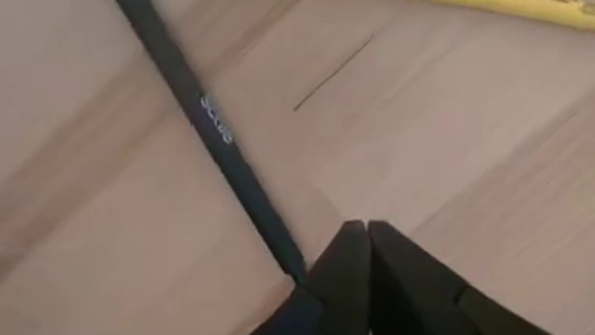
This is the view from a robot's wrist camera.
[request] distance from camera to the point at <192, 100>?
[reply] 15 cm from the camera.
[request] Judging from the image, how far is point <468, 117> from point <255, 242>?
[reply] Roughly 8 cm in a straight line.
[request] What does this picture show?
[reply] It shows a slim dark object with pale lettering on a wooden surface, with a dark gripper at the bottom and a bit of something yellow at the top right.
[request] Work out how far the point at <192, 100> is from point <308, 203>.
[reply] I'd say 5 cm.
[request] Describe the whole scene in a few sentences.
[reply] A long, thin, dark object with small pale lettering lies diagonally on a light wood surface. Part of something yellow shows at the top right, and there is a thin dark line on the wood. Dark, angular gripper fingers reach in from the bottom edge.
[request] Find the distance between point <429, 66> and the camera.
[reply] 15 cm.
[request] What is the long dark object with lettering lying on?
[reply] It is lying on a light wooden surface.
